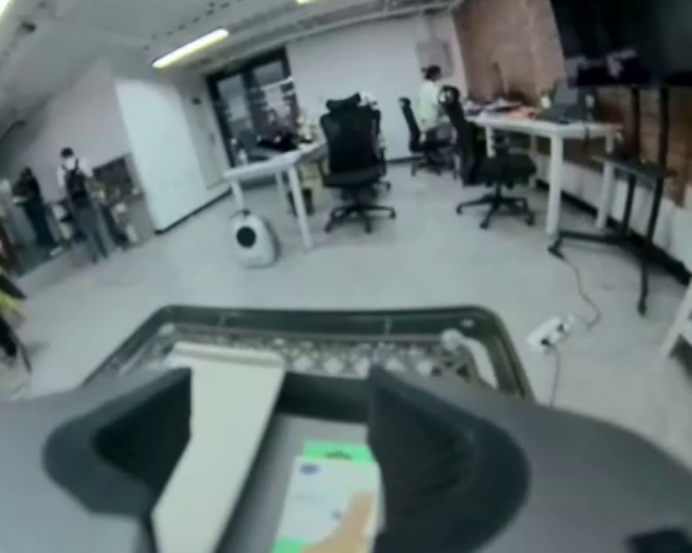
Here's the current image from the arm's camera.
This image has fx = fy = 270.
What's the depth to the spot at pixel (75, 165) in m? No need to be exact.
1.9 metres

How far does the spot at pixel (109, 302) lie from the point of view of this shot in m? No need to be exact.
1.7 metres

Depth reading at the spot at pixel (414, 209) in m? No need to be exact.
2.6 metres

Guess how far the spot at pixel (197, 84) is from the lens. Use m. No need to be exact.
3.9 metres

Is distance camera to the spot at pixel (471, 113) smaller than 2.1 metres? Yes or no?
no

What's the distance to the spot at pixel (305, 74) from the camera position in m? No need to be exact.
3.9 metres

